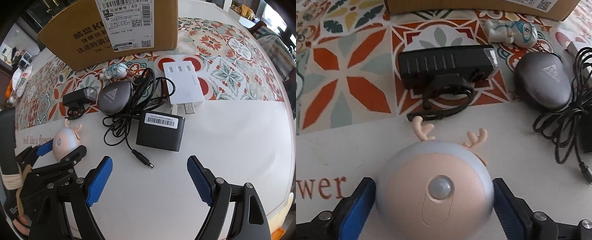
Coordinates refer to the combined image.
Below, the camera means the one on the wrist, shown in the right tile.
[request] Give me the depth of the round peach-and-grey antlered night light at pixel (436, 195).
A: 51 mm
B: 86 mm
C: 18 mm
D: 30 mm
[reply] B
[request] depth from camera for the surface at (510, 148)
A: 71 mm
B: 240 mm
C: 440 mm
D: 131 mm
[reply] D
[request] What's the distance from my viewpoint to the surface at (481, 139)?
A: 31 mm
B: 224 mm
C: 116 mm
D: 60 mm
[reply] C
